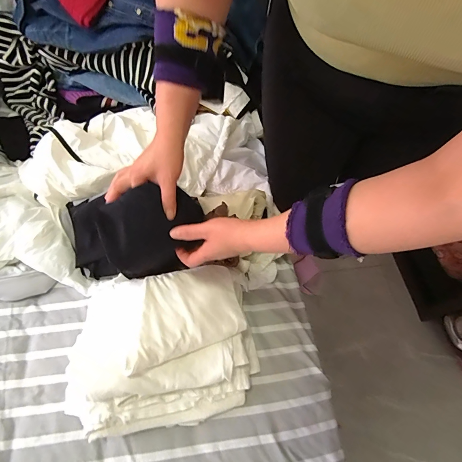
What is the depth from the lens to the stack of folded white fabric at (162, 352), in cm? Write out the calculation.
Edge pixels: (65, 391), (258, 358)
Physical span parallel to the image plane ≈ 33.6 cm
Apparent span = √((258 − 65)² + (391 − 358)²) = 196 px
Focal length ≈ 300 px
Distance from the camera = focal length × physical span / apparent span = 300 × 33.6 / 196 = 51.4 cm
